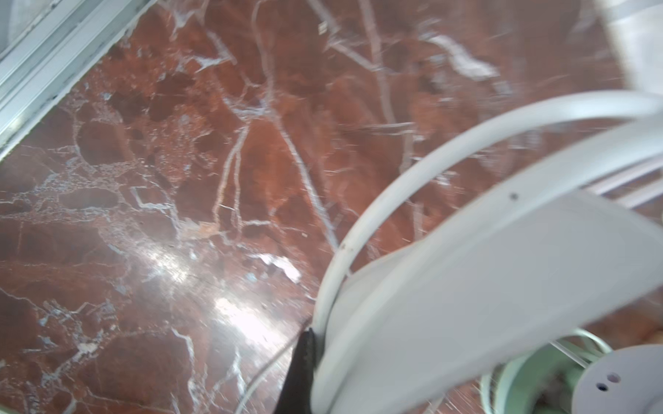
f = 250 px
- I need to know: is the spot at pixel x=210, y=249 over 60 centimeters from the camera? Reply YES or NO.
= NO
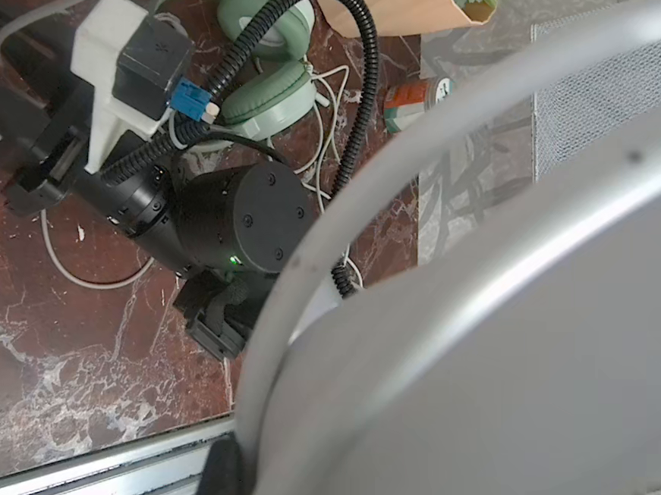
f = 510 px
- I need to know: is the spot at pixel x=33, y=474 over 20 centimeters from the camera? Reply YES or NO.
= YES
